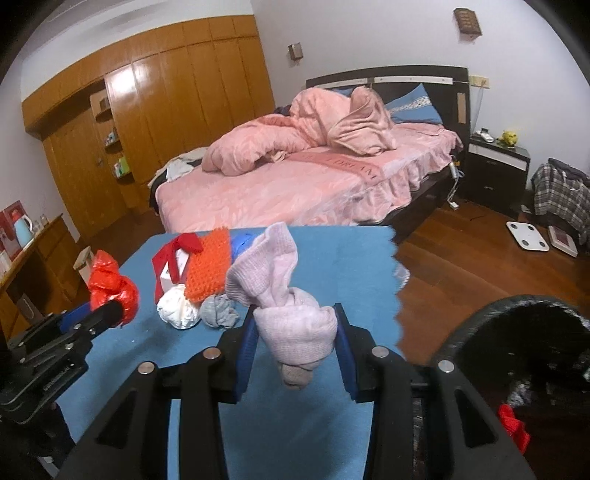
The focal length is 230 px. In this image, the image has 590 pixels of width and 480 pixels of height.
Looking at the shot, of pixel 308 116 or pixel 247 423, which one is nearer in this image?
pixel 247 423

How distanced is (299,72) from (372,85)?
119.5cm

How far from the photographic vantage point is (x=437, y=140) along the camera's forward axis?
1.10 meters

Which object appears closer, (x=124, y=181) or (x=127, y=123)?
(x=127, y=123)

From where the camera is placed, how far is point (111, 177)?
2273 mm

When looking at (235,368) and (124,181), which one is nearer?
(235,368)

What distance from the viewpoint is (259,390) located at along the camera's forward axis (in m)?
0.19

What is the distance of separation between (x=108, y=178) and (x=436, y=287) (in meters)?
3.72

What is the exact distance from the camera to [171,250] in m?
0.31

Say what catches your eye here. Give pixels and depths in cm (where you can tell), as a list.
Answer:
- grey wad [219, 312]: 25.0 cm
- black bin [524, 369]
- white wad [177, 310]: 24.9 cm
- scale [526, 236]
- pink bed [295, 177]: 78.9 cm
- knotted pink sock [284, 295]: 10.5 cm

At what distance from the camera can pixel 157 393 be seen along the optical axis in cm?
5.4

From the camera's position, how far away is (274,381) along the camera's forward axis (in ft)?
0.65

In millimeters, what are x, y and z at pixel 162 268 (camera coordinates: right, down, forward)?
(-196, 24, 295)

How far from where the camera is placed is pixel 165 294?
256 mm

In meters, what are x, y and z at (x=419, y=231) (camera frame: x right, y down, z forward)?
(0.690, -0.114, 1.127)

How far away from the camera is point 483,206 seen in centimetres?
119.1

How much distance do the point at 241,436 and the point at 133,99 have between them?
325.5cm

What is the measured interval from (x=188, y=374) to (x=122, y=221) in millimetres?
3503
